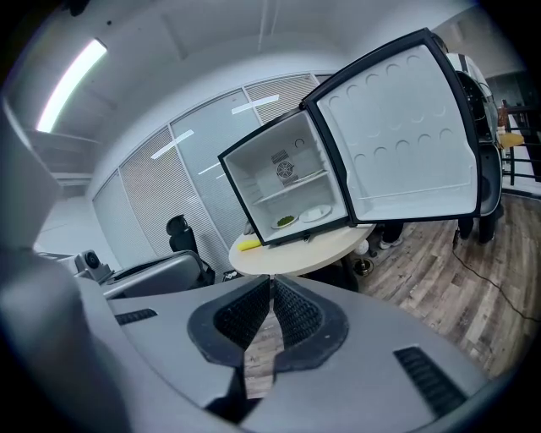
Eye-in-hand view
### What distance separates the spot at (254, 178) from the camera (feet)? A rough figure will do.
I'd say 2 ft.

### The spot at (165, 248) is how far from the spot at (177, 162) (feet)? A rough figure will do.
4 ft

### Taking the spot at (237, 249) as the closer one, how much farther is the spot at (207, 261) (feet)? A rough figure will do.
Roughly 3 ft farther from the camera.

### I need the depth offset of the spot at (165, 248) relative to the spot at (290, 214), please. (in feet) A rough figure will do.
3 ft farther.

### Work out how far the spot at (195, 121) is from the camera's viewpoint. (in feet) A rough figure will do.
Around 4 ft.

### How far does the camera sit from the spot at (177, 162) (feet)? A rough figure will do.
It's roughly 4 ft from the lens.

